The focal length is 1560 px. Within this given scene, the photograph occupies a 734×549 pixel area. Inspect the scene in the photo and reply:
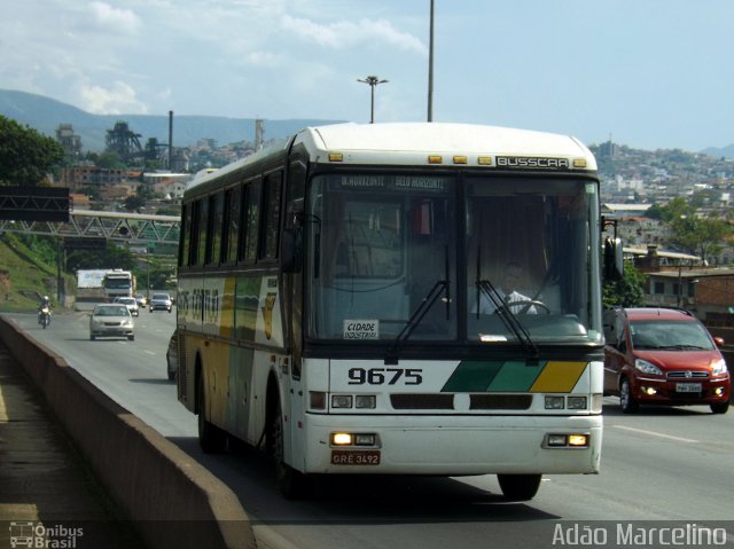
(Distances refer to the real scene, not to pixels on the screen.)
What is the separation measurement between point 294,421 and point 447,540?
5.94 feet

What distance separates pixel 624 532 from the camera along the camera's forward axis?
11523mm

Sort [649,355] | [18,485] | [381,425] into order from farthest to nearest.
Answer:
[649,355], [18,485], [381,425]

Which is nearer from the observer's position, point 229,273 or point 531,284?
point 531,284

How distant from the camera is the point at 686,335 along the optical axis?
26953 mm

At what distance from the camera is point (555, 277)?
40.3 ft

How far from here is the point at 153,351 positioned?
52812mm

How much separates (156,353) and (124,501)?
129ft

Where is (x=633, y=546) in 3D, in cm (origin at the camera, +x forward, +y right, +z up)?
(1088, 186, -189)

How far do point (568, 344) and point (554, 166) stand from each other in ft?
4.68

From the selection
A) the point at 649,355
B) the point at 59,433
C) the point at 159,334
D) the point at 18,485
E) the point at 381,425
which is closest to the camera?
the point at 381,425

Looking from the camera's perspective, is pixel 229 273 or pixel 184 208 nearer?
pixel 229 273

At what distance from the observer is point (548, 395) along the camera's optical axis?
12039 mm

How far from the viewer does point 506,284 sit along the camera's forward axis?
1216cm

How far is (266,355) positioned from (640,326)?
47.4 ft

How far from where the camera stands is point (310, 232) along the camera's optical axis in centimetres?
1215

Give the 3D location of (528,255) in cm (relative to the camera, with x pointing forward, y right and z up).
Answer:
(1229, 127, 15)

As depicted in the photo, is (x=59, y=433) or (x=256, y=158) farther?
(x=59, y=433)

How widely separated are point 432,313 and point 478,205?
3.10ft

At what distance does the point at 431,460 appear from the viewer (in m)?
11.9

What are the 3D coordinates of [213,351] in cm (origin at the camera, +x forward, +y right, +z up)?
(1706, -167, -84)

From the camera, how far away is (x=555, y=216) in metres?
12.4

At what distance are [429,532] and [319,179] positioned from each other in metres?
2.86
